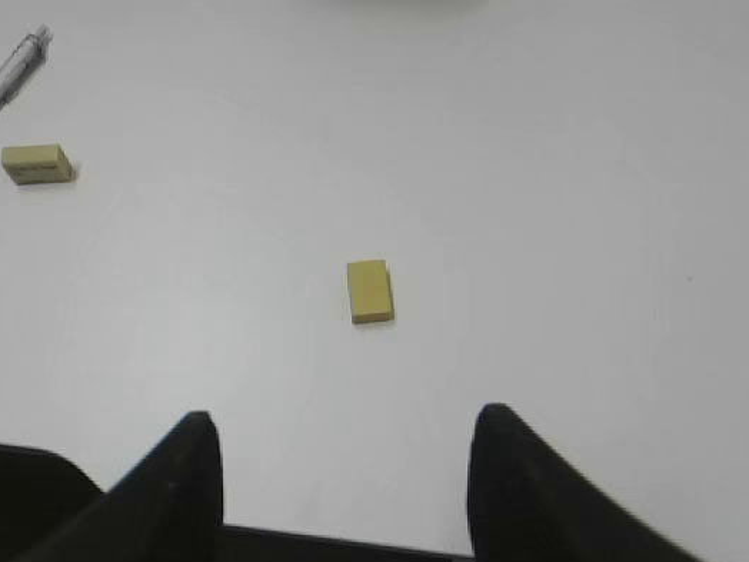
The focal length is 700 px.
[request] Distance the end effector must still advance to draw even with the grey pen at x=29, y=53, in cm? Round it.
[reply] 37
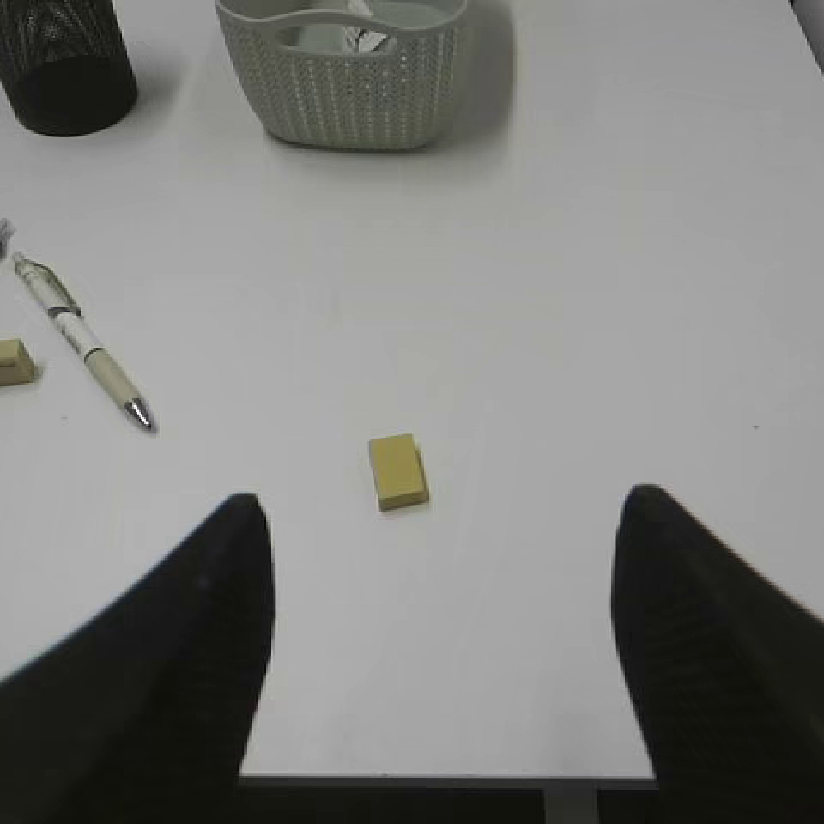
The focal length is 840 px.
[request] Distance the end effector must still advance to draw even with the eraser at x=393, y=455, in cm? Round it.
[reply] 23
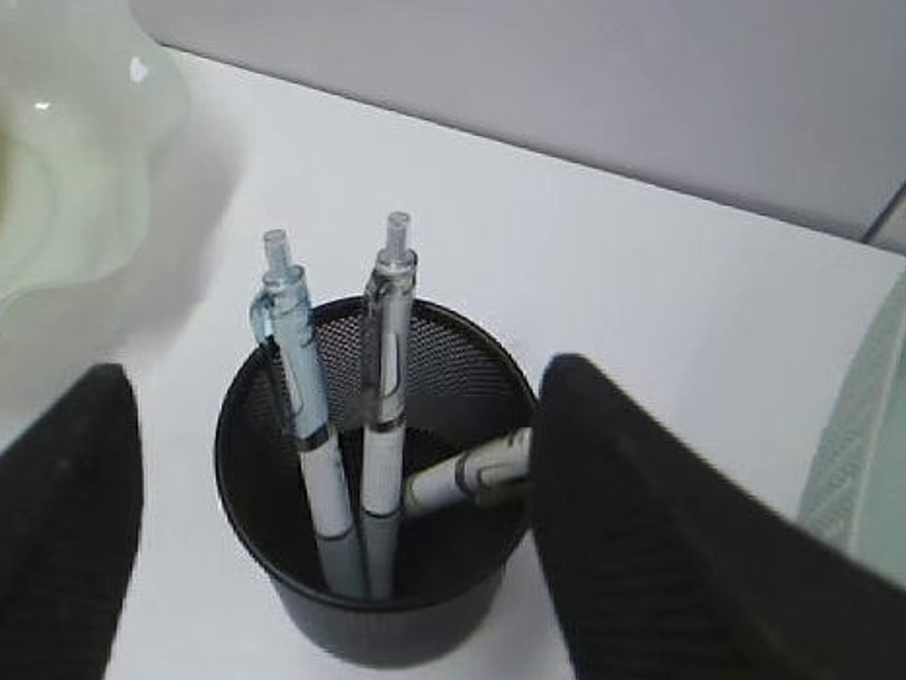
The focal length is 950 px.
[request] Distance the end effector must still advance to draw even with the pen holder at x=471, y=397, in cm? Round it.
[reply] 12
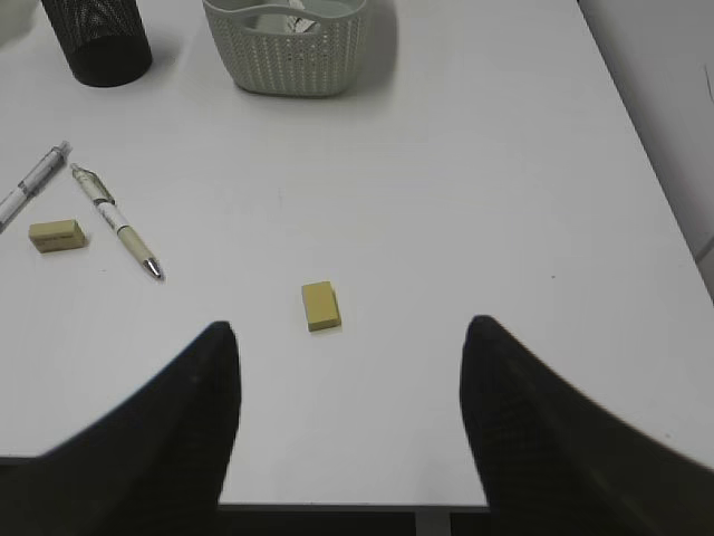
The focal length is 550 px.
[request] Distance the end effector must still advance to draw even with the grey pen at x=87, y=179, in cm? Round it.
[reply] 34
